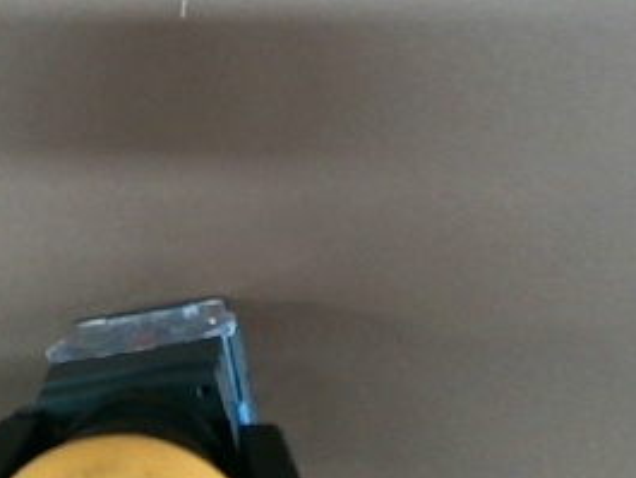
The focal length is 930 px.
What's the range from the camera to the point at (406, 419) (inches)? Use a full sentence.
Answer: The camera is separated from the point at (406, 419) by 8.0 inches.
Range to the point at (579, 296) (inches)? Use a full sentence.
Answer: The estimated depth of the point at (579, 296) from the camera is 7.8 inches.
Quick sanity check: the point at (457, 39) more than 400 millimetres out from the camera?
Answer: no
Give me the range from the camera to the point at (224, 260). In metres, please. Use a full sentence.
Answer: The depth of the point at (224, 260) is 0.191 metres.
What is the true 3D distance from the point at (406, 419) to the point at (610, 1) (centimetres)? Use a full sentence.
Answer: distance from the point at (406, 419) to the point at (610, 1) is roughly 9.4 centimetres
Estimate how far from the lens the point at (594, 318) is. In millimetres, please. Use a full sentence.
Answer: The camera sees the point at (594, 318) at a depth of 199 millimetres.
